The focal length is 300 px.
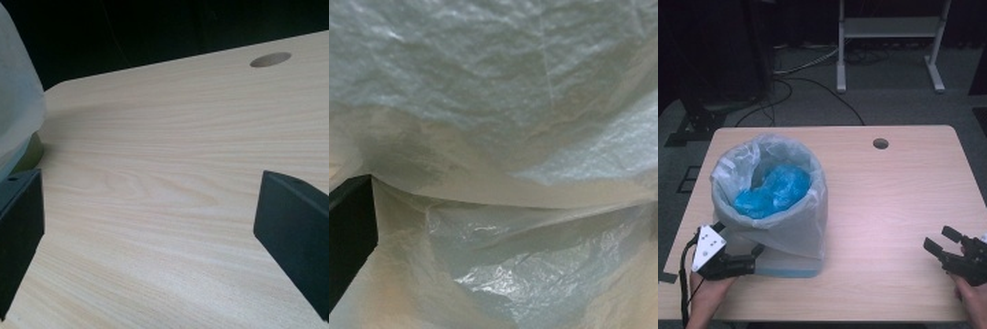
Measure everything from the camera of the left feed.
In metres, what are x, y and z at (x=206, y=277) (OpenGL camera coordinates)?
(0.022, -0.062, -0.168)

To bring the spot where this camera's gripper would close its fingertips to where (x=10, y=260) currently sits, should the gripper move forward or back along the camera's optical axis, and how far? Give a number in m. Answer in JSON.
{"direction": "back", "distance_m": 0.044}

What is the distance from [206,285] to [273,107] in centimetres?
20.3

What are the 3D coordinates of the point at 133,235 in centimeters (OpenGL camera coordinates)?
(-2.2, -5.0, -21.1)

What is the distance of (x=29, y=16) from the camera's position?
122.0 cm

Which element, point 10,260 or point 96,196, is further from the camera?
point 96,196

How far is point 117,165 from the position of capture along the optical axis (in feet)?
0.995

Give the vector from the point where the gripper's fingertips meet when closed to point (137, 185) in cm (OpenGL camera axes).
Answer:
(-1.6, -1.2, -14.9)

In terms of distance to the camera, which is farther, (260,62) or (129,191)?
(260,62)

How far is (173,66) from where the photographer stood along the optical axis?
1.783 ft

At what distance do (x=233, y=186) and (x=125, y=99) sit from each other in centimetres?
30.0

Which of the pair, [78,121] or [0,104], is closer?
[0,104]

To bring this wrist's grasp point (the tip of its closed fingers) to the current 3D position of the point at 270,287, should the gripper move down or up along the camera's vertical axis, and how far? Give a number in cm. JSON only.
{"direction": "down", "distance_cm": 5.4}

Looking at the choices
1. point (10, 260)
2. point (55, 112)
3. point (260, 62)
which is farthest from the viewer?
point (55, 112)

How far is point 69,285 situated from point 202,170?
135 millimetres

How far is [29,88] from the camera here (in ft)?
0.996

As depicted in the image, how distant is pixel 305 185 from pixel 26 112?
0.286 metres

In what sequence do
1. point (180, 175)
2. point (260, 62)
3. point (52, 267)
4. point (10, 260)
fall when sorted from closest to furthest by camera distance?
point (10, 260) < point (52, 267) < point (180, 175) < point (260, 62)

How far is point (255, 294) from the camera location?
15.4cm

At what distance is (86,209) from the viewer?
254 mm

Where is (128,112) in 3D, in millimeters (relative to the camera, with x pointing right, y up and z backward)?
(-53, 73, -421)

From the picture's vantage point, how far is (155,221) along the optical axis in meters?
0.217

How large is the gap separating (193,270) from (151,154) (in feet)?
0.488

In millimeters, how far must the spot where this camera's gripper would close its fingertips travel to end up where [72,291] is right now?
113

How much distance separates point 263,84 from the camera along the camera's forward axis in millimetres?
360

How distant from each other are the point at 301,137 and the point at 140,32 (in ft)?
5.304

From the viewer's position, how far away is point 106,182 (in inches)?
11.06
